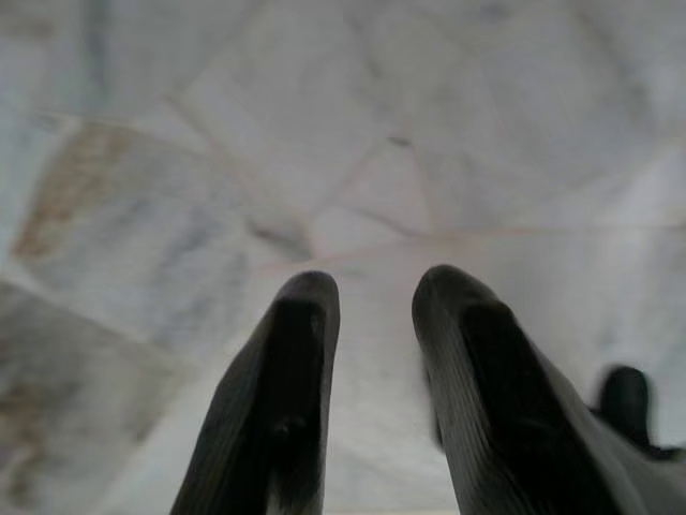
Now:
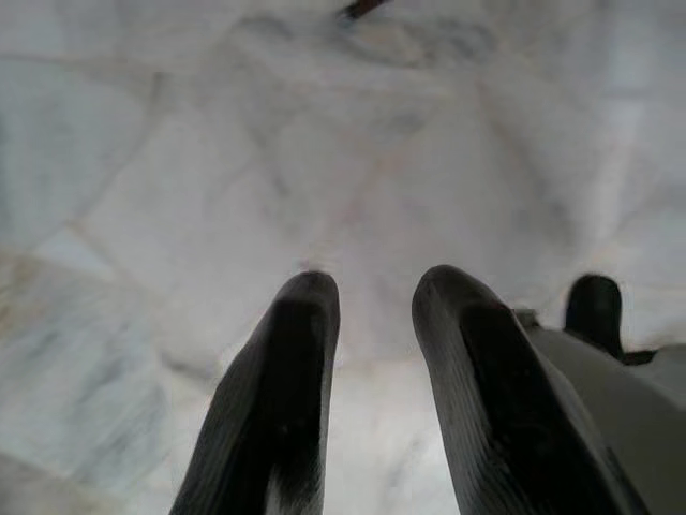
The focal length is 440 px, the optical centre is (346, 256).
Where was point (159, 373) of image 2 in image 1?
[246, 236]
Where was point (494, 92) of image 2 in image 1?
out of view
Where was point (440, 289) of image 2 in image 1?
on the gripper
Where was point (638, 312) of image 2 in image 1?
out of view
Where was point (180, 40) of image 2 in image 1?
out of view
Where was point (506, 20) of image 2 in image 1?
out of view
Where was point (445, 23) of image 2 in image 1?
out of view
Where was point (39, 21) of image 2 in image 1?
out of view
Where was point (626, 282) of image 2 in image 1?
out of view
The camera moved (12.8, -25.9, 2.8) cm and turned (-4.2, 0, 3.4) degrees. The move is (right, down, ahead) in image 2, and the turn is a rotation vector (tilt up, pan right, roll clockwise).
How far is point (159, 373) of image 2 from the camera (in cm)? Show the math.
Same point in image 1: (246, 236)
Lens distortion: small
Corrected for the turn = (246, 236) rotated by (4.2, 0, -3.4) degrees = (243, 210)
Shift in y = 210 - 373 = -163 px
Pixels from centre = 210 - 256 = -46 px
Depth = (focal length × move down - pixels from centre × move ahead) / shift = (440 × (-25.9) - (-46) × 2.8) / (-163) = (-11396 - (-128.8)) / (-163) = -11267.2 / (-163) = 69.1 cm
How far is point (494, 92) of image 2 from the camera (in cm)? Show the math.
Same point in image 1: out of view, so can't triangulate
Depth ≈ 63.4 cm
